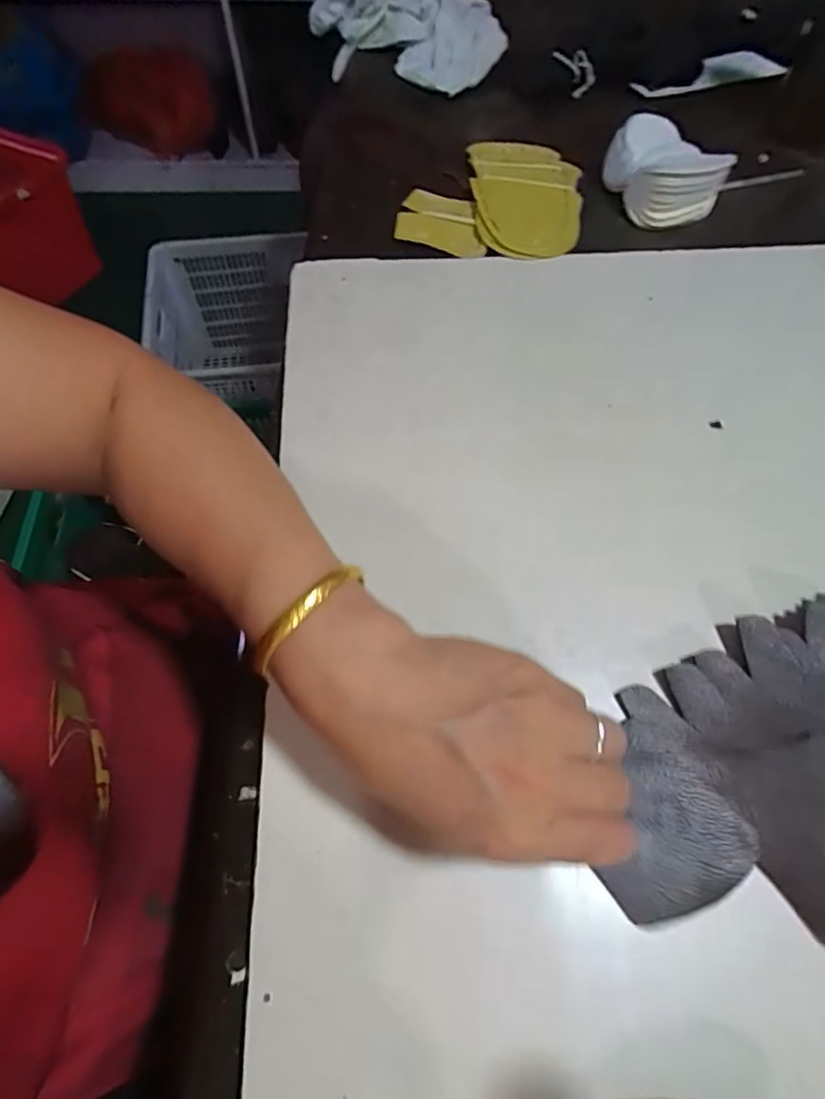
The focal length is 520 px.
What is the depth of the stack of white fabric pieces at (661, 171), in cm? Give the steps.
Opposite edges: (607, 149), (714, 206)
True span ≈ 11.4 cm
Apparent span = √((714 - 607)² + (206 - 149)²) = 121 px
Depth = focal length × true span / apparent span = 520 × 11.4 / 121 = 49.0 cm
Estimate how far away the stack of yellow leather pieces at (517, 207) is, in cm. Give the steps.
Opposite edges: (524, 143), (524, 259)
True span ≈ 10.8 cm
Apparent span = 259 - 143 = 116 px
Depth = focal length × true span / apparent span = 520 × 10.8 / 116 = 48.4 cm
